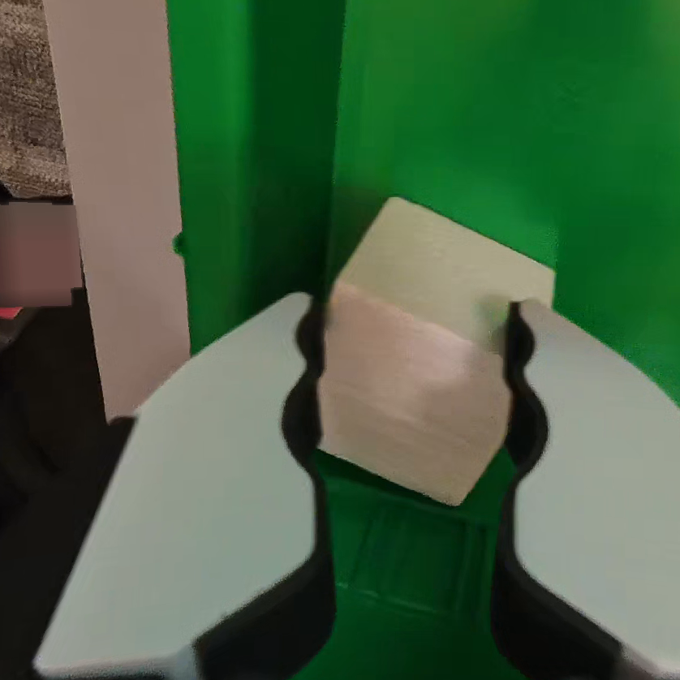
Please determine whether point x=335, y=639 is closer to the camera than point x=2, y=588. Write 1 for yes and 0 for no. 0
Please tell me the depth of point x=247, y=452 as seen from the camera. 3.6 in
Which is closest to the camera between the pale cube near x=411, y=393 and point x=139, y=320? the pale cube near x=411, y=393
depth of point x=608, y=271 6.6 in
